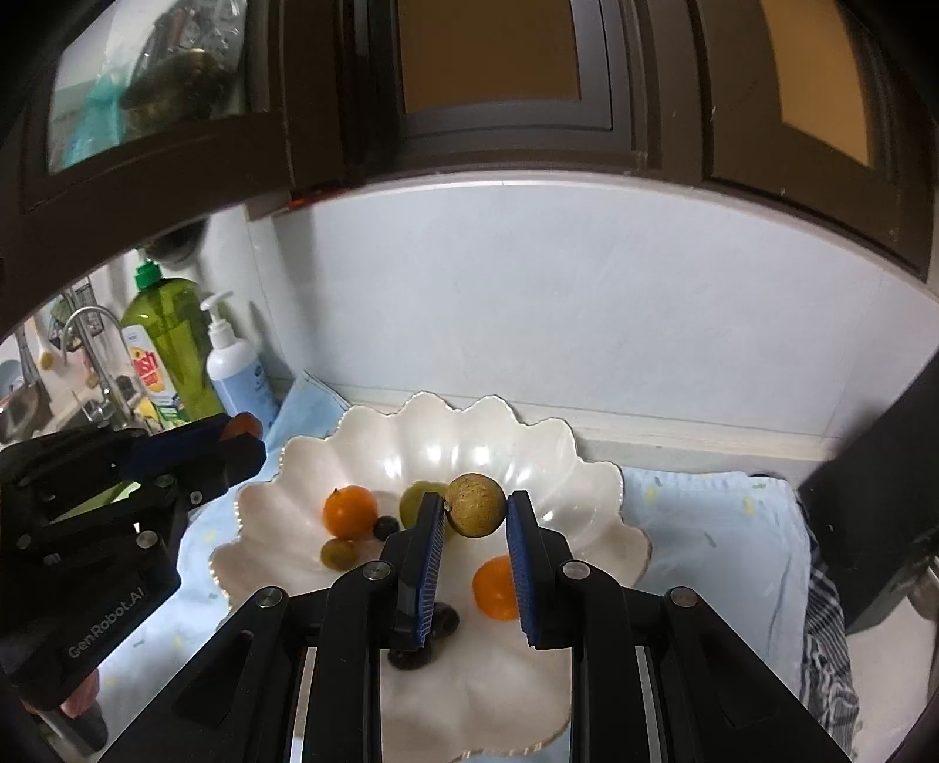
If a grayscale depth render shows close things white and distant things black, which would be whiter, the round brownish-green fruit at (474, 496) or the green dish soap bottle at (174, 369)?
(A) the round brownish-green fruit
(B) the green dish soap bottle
(A) the round brownish-green fruit
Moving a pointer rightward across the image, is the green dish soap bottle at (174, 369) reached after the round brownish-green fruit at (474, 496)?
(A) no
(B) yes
(A) no
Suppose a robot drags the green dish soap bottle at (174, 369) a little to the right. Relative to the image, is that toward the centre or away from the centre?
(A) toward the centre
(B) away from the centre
(A) toward the centre
